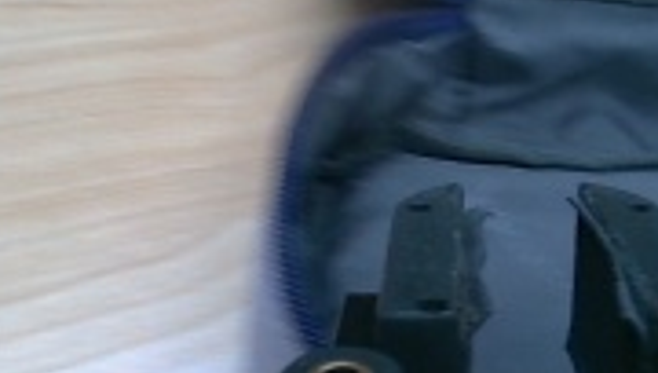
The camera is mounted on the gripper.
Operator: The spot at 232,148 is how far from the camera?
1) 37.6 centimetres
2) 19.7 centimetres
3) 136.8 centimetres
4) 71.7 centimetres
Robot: 2
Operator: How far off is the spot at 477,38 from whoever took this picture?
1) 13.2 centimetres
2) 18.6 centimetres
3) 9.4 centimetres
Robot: 2
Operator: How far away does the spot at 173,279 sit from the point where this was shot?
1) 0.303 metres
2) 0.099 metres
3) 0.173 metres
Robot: 3
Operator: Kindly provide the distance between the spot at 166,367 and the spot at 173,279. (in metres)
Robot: 0.020 metres
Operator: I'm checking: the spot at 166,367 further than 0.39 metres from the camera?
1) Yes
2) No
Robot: 2
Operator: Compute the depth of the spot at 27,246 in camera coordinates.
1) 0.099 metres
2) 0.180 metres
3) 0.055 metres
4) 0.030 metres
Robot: 2
